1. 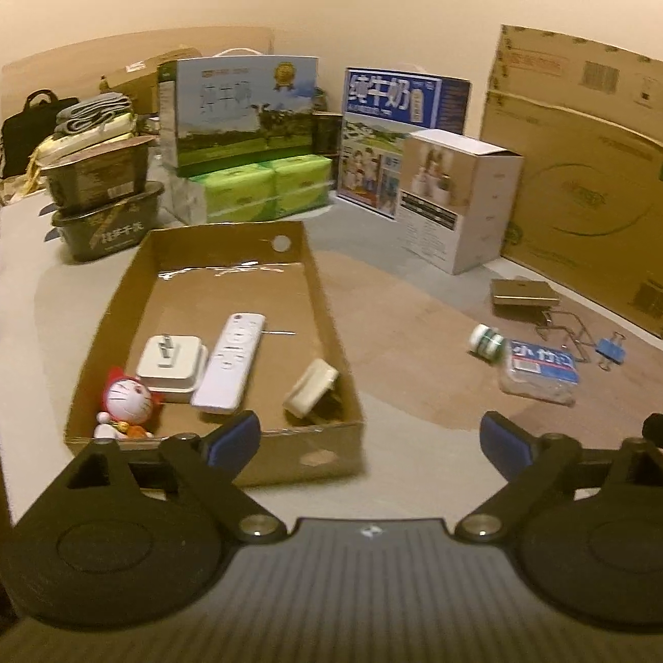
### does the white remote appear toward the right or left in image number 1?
left

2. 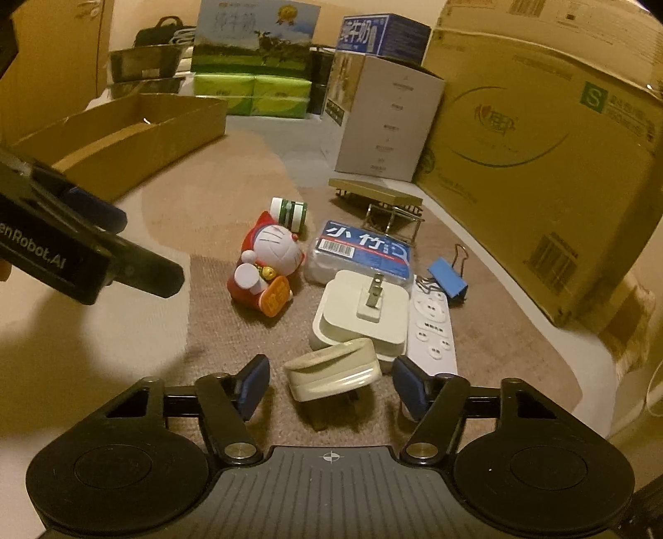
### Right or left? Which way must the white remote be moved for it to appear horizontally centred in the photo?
left

